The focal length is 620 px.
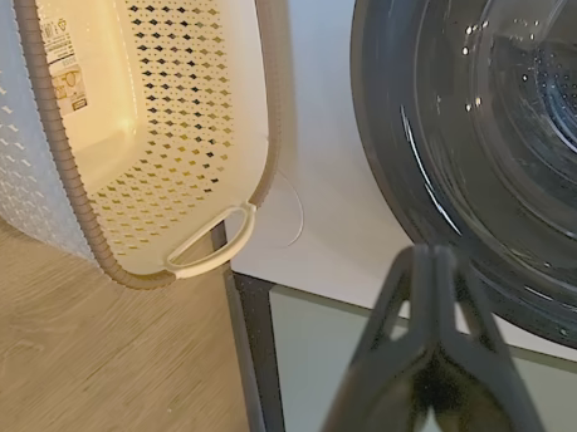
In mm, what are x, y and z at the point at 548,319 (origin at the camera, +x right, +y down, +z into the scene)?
(237, 98, 548)

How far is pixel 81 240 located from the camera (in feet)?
1.472

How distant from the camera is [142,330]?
79.5 centimetres

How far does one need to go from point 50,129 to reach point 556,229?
410 mm

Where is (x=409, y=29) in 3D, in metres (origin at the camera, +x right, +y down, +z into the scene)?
(0.099, -0.156, 0.505)

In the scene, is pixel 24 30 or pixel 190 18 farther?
pixel 190 18

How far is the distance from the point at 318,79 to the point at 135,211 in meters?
0.209

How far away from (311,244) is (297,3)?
274 millimetres

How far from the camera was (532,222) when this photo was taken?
54.5cm

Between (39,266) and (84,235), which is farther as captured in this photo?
(39,266)

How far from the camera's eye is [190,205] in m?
0.615

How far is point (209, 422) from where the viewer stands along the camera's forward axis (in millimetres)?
966

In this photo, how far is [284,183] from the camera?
70.2 centimetres

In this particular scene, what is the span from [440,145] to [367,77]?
0.089m

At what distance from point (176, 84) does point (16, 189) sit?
21.3cm

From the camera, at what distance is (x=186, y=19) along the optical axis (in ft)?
1.937

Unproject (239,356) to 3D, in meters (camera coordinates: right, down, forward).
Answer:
(-0.068, 0.210, 0.994)

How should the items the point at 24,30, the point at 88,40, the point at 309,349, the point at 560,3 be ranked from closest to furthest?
the point at 24,30, the point at 560,3, the point at 88,40, the point at 309,349

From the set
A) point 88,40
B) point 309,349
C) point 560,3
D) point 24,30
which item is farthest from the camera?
point 309,349

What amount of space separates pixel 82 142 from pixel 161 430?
1.358 ft

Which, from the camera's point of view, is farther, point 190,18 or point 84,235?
point 190,18

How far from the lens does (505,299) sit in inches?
22.18

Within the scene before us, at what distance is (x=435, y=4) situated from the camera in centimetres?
49.2
